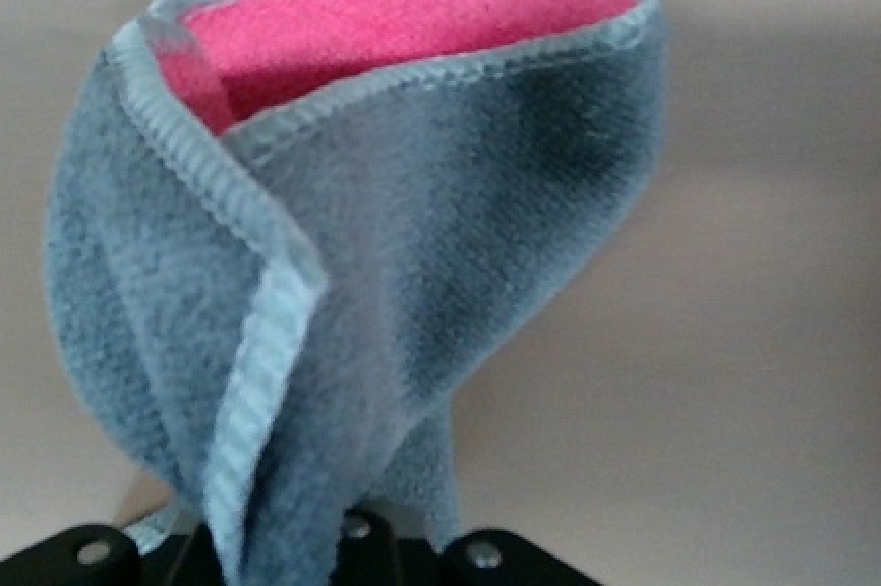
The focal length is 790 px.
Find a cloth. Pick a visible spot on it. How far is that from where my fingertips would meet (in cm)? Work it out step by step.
Where the fingertips would meet: at (317, 469), depth: about 16.4 cm
Cloth: at (338, 167), depth: about 12.5 cm
Ahead = object depth - fingertip depth = 12.5 - 16.4 = -3.9 cm
Right of the fingertips: about 0.6 cm
Down from the fingertips: about -6.2 cm
Straight-line distance = sqrt(ahead^2 + right^2 + down^2) = sqrt((-3.9)^2 + 0.6^2 + (-6.2)^2) = 7.3 cm
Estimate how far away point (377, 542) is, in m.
0.115
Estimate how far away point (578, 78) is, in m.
0.148
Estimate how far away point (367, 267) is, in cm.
12.9
